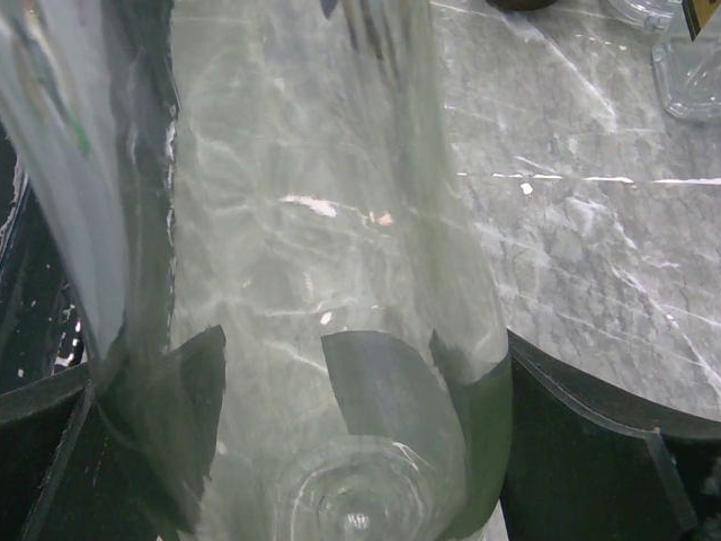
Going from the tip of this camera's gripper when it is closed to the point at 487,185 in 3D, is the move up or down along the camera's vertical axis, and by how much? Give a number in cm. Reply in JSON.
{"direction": "up", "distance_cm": 7.0}

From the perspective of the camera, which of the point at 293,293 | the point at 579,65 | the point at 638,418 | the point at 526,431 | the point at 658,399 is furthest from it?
the point at 579,65

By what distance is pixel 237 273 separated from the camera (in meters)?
0.16

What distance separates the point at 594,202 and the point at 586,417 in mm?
249

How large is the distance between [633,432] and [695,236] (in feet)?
0.89

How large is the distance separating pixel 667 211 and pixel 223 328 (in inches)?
10.43

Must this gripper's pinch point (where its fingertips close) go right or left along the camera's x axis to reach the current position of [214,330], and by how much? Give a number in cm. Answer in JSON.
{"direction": "left", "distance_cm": 4.0}

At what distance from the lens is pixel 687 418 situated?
0.08 m

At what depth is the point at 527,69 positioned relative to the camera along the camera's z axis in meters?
0.33

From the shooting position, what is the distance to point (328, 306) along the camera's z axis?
17.3cm

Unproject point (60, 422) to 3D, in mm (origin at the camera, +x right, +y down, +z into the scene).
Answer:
(-49, 25, 79)

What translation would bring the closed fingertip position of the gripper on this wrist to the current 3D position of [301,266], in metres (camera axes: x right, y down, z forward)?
(-0.013, -0.019, 0.022)

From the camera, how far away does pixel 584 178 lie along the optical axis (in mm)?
298

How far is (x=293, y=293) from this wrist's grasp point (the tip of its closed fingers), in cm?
2.7

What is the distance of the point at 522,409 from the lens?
0.10 metres

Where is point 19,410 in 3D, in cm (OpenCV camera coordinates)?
(-5.4, 2.2, 7.6)

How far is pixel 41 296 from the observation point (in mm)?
293

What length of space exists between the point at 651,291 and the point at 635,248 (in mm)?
26

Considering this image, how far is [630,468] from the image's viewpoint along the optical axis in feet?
0.20

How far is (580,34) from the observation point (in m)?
0.33

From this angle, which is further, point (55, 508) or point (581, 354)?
point (581, 354)

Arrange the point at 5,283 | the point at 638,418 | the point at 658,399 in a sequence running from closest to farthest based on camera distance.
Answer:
the point at 638,418 < the point at 658,399 < the point at 5,283

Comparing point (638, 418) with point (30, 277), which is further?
point (30, 277)

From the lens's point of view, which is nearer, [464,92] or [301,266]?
[301,266]

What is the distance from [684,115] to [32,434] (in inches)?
14.24

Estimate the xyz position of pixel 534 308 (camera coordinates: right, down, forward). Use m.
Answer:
(0.097, 0.021, 0.274)

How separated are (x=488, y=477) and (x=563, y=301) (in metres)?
0.21
